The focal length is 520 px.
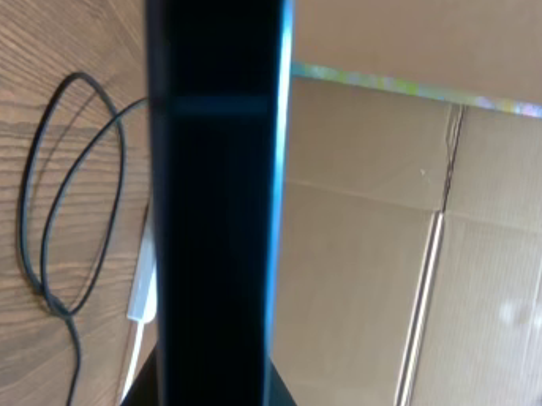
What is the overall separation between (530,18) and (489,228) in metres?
0.47

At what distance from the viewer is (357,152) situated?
1061 millimetres

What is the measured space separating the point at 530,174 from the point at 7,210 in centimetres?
98.2

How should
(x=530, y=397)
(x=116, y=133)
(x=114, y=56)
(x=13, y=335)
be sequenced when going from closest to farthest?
(x=13, y=335) < (x=114, y=56) < (x=116, y=133) < (x=530, y=397)

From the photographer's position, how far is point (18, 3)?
288 mm

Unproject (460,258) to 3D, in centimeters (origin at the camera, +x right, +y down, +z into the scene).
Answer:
(36.5, 10.6, 104.4)

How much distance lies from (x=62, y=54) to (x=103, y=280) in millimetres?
260

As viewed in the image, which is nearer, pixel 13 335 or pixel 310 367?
pixel 13 335

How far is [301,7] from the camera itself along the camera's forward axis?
2.460 ft

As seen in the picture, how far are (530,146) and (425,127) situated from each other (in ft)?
0.64

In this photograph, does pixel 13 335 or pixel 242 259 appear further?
pixel 13 335

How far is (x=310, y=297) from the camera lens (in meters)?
1.05

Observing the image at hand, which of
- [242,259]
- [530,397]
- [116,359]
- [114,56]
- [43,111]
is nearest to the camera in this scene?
[242,259]

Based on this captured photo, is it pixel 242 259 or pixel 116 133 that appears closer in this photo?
pixel 242 259

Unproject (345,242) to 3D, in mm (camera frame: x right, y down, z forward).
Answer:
(146, 78, 1056)

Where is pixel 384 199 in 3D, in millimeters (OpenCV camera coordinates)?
(224, -8, 1055)

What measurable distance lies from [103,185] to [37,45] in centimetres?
18.0

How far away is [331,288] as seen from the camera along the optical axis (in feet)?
3.46

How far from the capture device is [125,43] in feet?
1.50

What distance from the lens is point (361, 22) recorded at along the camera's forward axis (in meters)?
0.78

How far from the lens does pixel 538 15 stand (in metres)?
0.67

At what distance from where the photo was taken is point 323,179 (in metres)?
1.06

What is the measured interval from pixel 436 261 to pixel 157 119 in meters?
1.06
